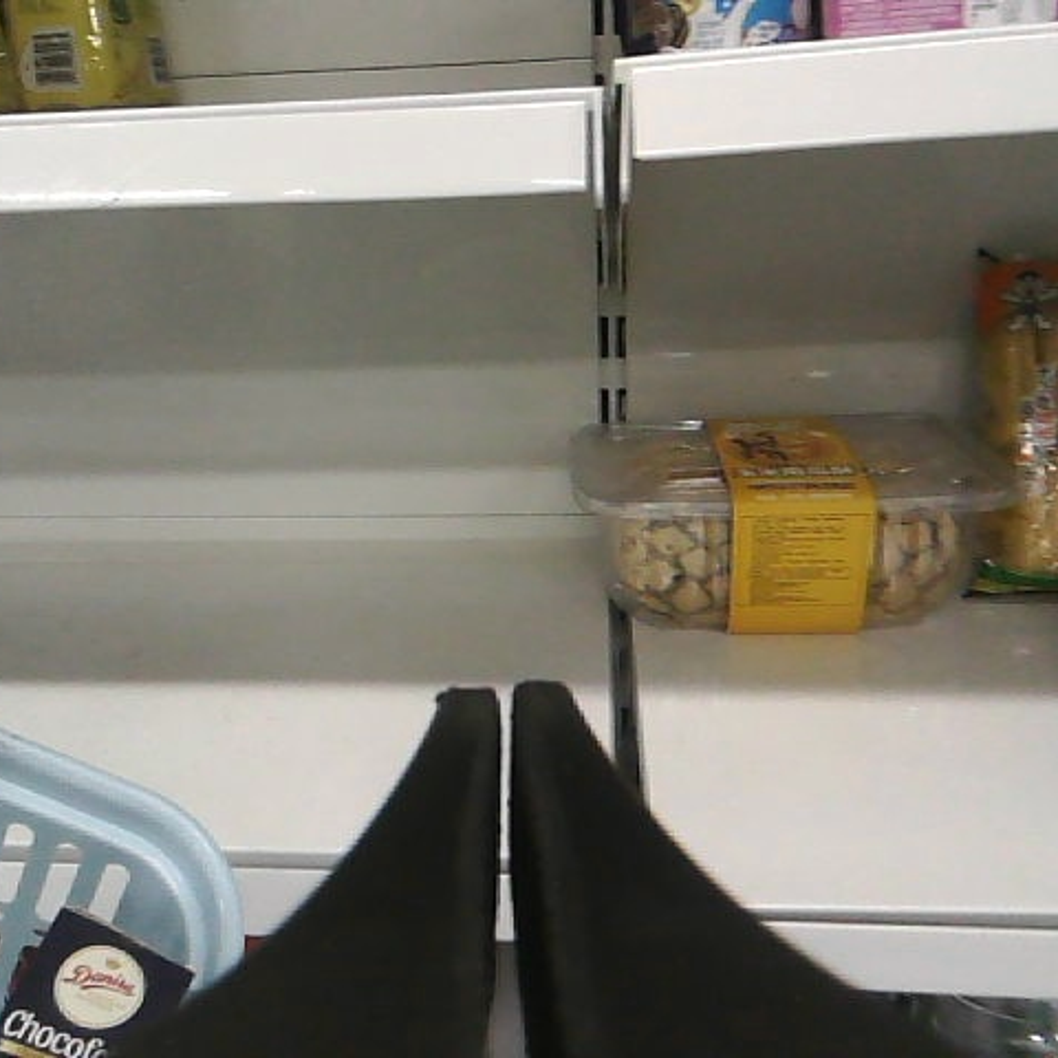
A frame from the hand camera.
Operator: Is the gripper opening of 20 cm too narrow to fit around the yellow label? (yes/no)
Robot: no
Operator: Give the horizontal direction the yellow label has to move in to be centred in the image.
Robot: left
